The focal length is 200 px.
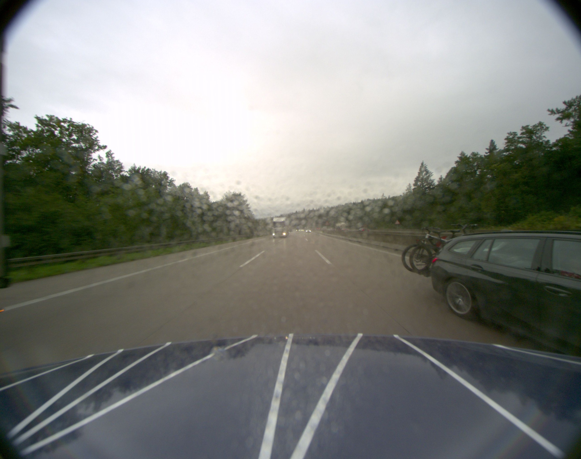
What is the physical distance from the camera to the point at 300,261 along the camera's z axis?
10211 mm

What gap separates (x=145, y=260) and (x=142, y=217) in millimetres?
9689

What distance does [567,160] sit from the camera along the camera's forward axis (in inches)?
2343

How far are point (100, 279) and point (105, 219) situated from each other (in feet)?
39.3

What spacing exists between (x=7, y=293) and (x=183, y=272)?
6202mm

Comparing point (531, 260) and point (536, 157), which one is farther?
point (536, 157)

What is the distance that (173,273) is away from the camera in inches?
323

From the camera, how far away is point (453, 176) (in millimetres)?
77130

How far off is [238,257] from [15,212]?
10.3m

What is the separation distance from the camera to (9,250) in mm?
2401

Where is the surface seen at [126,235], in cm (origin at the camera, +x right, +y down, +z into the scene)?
(-1282, 28, 1587)

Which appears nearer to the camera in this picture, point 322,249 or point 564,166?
point 322,249

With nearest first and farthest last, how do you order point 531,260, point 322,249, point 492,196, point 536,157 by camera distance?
point 531,260, point 322,249, point 492,196, point 536,157

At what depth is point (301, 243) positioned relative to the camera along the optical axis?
2159 cm

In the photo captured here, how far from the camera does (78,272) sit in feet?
28.9

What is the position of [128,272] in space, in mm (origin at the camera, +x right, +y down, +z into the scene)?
(-6979, 1756, 8738)

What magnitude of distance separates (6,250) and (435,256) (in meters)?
7.13

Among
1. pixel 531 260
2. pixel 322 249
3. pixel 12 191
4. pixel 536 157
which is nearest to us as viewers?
pixel 12 191

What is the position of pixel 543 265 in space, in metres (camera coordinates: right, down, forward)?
(4.29, 0.56, 3.47)

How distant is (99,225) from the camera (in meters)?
14.1

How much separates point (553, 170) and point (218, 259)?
94907mm

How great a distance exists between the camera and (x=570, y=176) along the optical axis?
59000mm

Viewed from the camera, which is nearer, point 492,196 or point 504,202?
point 504,202
